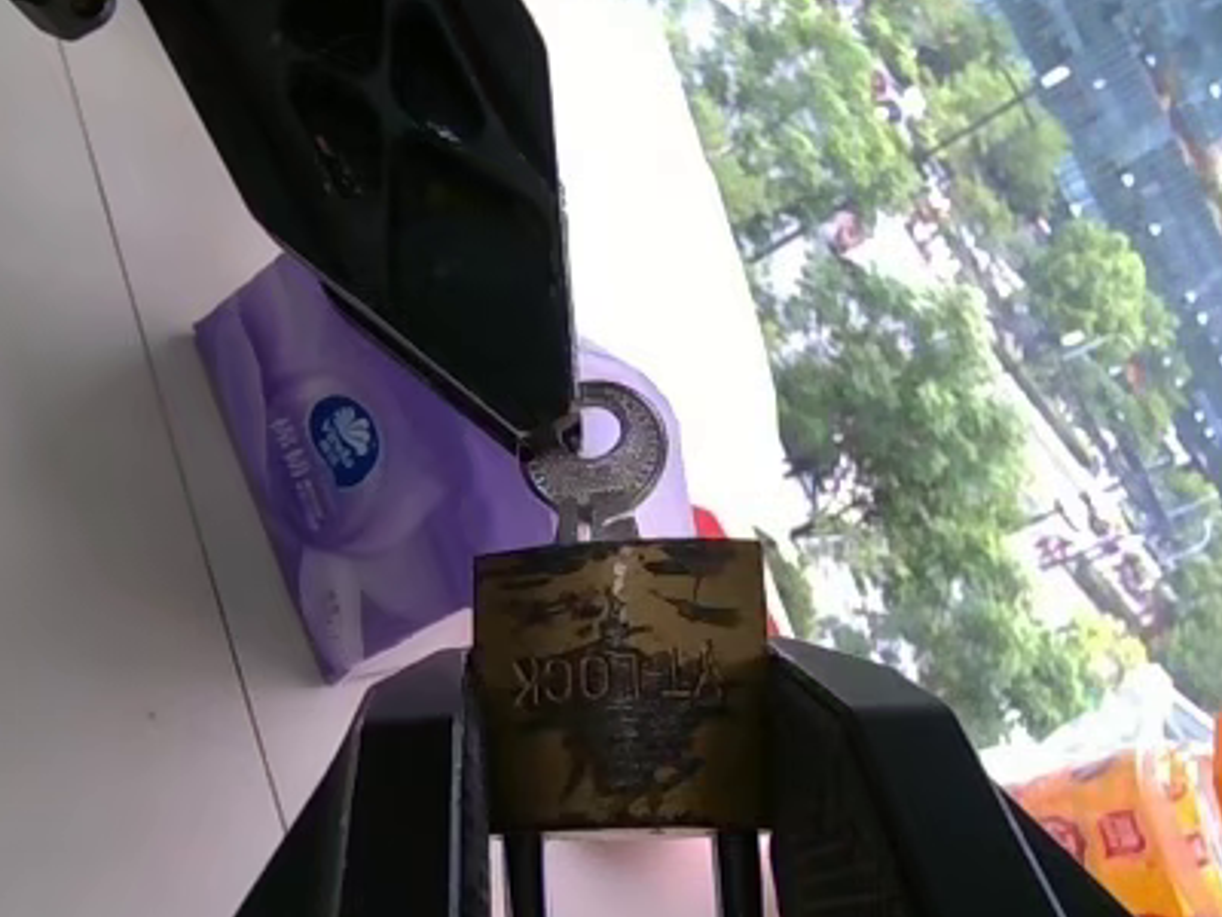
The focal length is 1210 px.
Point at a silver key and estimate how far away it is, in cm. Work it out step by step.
Position in the image: (594, 493)
Endpoints: (523, 463), (664, 463)
Size in pixels = 664 - 523 = 141 px
Actual size ~ 1.3 cm
Depth = focal length * actual size / size in pixels = 1210 * 1.3 / 141 = 11.2 cm
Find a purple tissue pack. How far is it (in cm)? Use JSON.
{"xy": [383, 493], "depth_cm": 31.4}
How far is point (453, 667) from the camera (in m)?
0.097
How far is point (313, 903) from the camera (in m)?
0.067
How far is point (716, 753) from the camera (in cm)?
9.3
